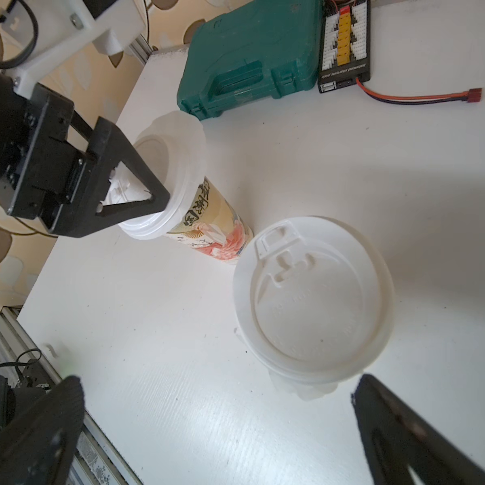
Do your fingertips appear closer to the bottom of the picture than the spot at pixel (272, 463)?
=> no
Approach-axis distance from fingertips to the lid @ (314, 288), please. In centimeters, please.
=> 5.9 cm
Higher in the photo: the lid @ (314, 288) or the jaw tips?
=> the lid @ (314, 288)
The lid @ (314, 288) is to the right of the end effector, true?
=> yes
